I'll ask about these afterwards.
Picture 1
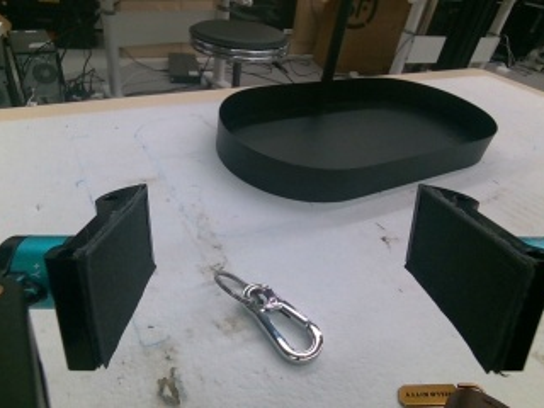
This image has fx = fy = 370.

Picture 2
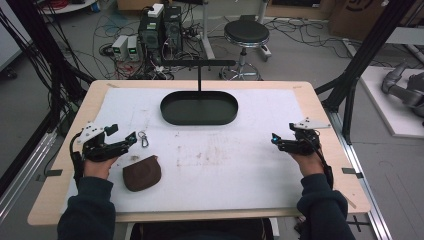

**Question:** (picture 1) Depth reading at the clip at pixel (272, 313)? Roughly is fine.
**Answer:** 195 millimetres from the camera.

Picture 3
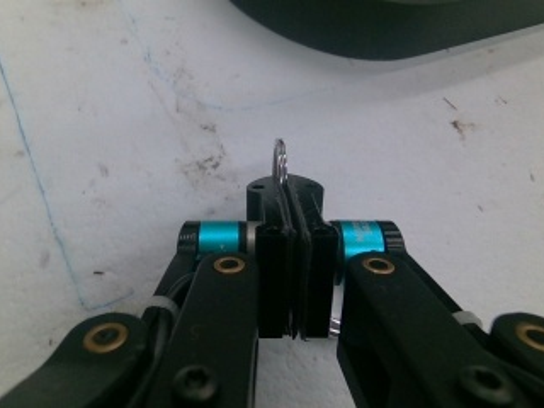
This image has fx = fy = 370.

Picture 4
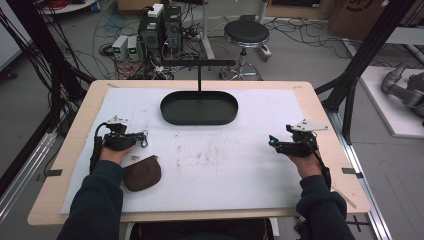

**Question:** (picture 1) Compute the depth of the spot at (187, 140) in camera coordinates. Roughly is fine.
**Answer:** Maybe 327 millimetres.

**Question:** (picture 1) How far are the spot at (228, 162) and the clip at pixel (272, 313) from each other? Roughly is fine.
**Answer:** Around 139 millimetres, point to point.

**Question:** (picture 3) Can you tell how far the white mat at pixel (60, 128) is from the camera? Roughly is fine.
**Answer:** The camera is 124 millimetres from the white mat at pixel (60, 128).

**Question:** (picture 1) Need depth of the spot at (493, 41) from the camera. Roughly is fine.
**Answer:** 2365 millimetres.

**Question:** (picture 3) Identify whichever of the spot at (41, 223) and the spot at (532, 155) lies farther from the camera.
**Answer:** The spot at (532, 155) lies farther out.

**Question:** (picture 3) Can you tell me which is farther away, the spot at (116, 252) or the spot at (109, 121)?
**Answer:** The spot at (109, 121) is further.

